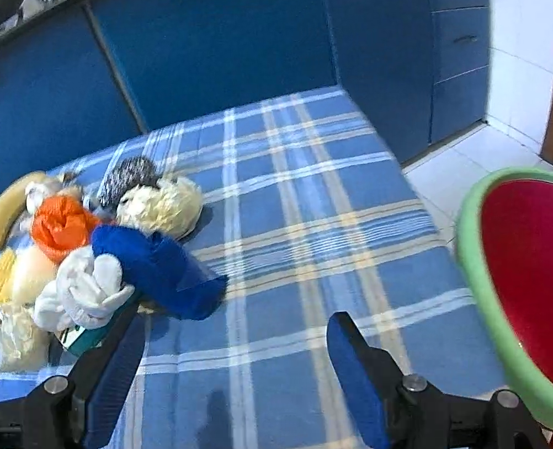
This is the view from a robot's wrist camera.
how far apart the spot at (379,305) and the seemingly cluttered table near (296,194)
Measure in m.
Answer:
Estimated: 0.119 m.
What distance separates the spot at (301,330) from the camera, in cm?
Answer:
Somewhere near 19.1 cm.
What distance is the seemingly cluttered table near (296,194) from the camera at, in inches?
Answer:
The seemingly cluttered table near (296,194) sits about 10.8 in away.
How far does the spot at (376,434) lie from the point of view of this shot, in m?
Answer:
It's about 0.067 m away.
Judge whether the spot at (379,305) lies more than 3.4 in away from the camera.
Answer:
Yes
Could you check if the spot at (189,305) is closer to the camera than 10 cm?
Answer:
No
